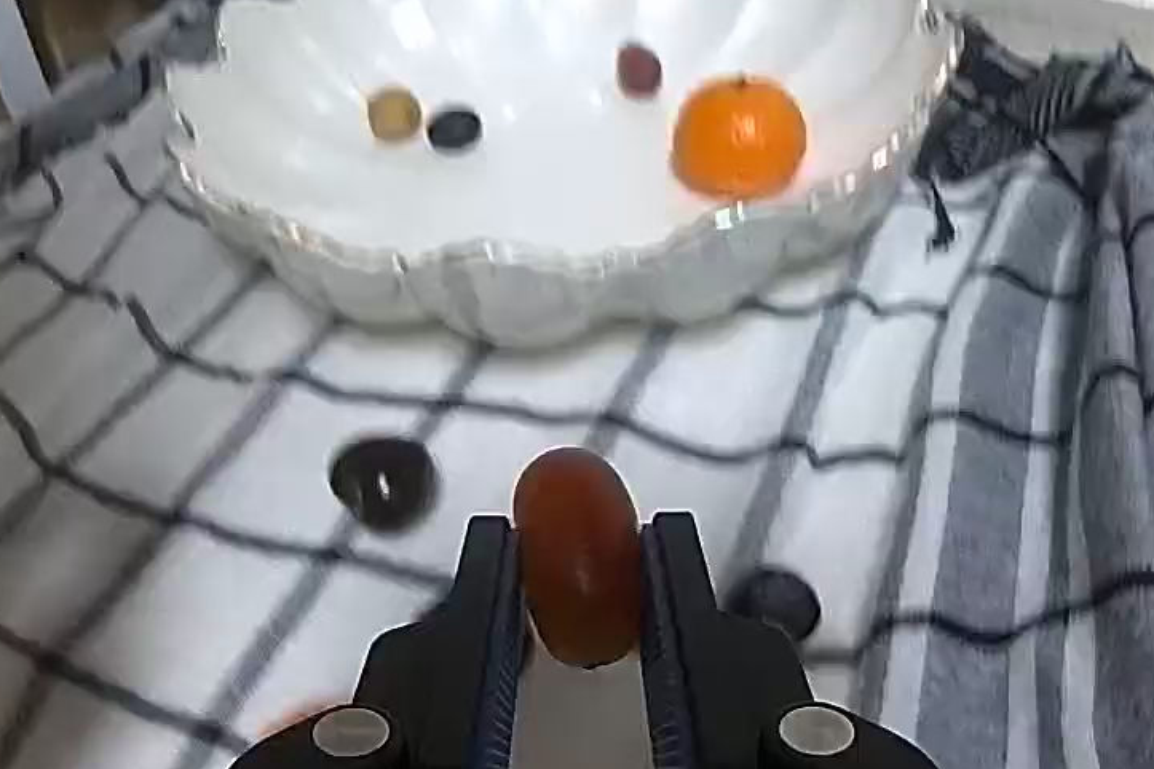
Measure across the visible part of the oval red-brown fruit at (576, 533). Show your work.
True size ~ 2.9 cm
Opposite edges: (564, 449), (597, 665)
Size in pixels = sqrt((597 - 564)**2 + (665 - 449)**2) = 219 px
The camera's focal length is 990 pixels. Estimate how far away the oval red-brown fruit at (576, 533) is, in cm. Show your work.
Depth = focal length * true size / size in pixels = 990 * 2.9 / 219 = 13.1 cm
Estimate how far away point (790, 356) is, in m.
0.286
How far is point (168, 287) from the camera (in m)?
0.349
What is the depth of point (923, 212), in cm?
33.2
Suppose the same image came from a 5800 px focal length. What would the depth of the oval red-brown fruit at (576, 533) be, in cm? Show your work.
Depth = focal length * true size / size in pixels = 5800 * 2.9 / 219 = 76.8 cm
